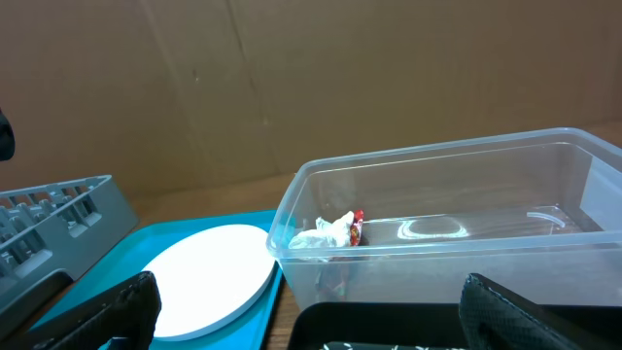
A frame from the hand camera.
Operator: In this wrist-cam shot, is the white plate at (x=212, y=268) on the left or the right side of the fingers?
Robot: The white plate at (x=212, y=268)? left.
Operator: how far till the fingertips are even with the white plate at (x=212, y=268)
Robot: Something like 25.3 centimetres.
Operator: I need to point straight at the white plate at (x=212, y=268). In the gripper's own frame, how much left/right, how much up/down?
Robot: It's 12.8 centimetres to the left and 21.6 centimetres down in the gripper's frame.
